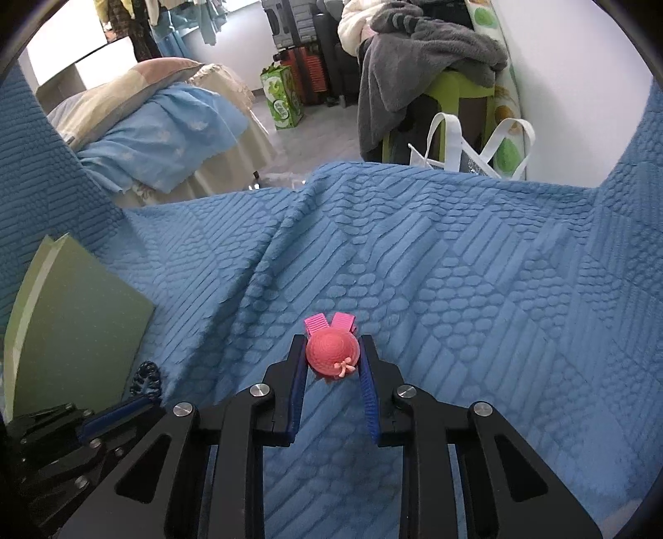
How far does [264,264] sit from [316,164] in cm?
91.4

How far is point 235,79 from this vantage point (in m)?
0.567

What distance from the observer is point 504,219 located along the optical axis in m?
0.183

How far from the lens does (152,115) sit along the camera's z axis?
359 mm

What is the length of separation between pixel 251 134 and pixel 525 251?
0.801m

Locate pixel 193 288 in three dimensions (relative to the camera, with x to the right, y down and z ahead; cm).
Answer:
(-11.8, 1.0, 20.0)

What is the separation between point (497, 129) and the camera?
0.342 meters

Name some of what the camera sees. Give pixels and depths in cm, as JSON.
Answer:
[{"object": "pink hat-shaped hair clip", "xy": [332, 350], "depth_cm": 10.9}]

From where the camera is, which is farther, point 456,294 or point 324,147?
point 324,147

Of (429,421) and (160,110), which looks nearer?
(429,421)

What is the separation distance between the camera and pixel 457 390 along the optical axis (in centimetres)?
12.6

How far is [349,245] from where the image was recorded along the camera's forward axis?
18.9 centimetres

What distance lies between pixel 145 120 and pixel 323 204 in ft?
1.549

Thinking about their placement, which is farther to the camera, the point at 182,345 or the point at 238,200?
the point at 238,200

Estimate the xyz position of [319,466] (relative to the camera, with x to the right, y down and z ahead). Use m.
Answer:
(-0.005, 0.108, 0.115)

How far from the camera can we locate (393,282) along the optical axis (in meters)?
0.166

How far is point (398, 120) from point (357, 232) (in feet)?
1.727

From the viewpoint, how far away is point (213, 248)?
0.723 ft
